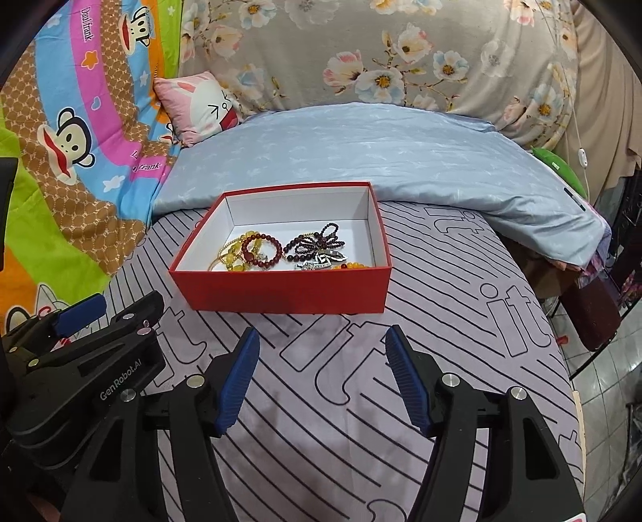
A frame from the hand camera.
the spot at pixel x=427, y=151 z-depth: 547 mm.
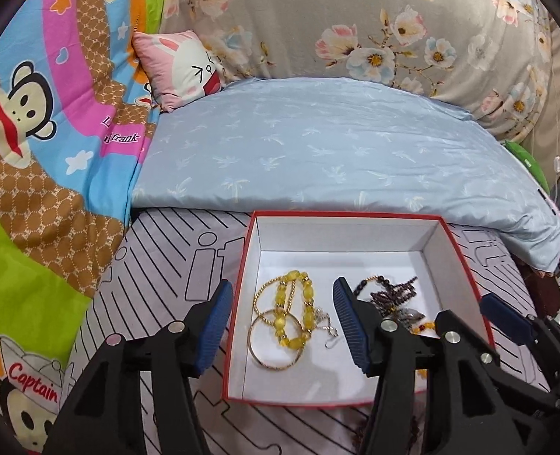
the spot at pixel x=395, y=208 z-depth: 284 mm.
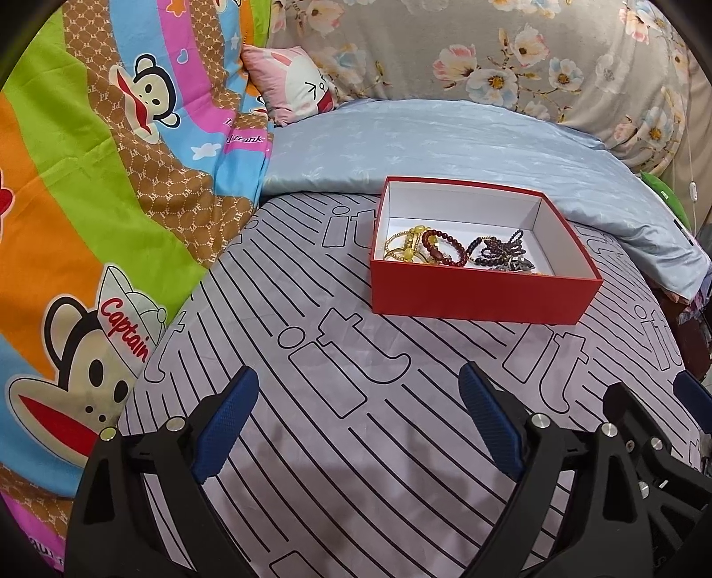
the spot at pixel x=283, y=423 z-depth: 188 mm.
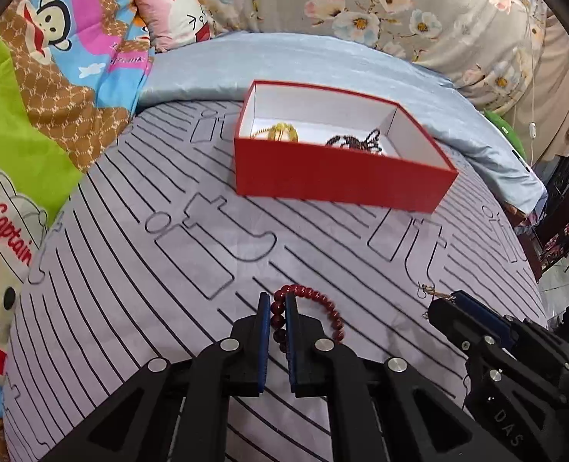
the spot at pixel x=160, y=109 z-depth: 340 mm.
